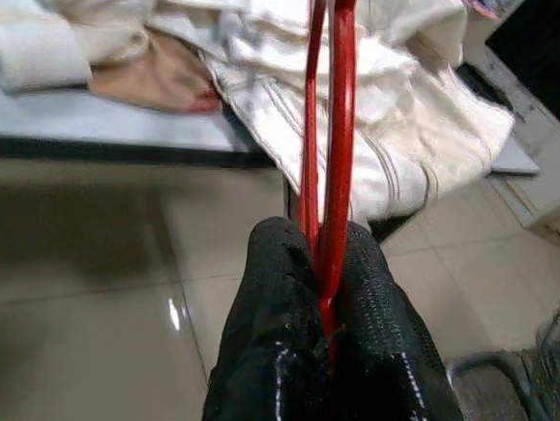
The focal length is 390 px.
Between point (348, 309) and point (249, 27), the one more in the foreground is point (348, 309).
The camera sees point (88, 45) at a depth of 0.201 meters.
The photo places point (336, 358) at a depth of 0.061 meters.
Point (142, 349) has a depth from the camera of 0.852 meters.
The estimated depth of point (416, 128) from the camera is 0.393 meters.
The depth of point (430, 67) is 0.504 meters.
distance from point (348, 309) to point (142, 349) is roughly 0.896 meters
